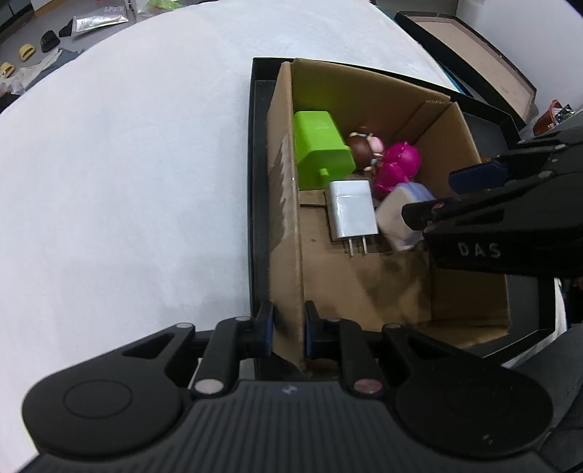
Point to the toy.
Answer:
(397, 217)

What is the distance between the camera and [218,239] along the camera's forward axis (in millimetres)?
228

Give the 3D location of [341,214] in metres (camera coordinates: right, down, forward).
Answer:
(0.042, -0.023, 0.214)

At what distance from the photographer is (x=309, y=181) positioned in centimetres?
22.4

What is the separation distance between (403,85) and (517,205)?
0.519ft

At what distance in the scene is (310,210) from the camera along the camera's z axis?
237mm

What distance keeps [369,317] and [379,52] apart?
383 mm

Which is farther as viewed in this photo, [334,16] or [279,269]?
[334,16]

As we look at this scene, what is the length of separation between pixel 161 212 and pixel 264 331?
6.81 inches

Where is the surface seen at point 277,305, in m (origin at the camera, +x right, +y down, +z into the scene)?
(-0.006, 0.035, 0.149)

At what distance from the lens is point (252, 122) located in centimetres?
24.8

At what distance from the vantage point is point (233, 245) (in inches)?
9.02

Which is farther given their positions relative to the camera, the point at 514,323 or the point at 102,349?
the point at 514,323

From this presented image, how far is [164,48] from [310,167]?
29.0 centimetres

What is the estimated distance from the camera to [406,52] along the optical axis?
1.110 ft

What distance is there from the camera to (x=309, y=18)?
0.329 metres

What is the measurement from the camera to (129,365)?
63mm
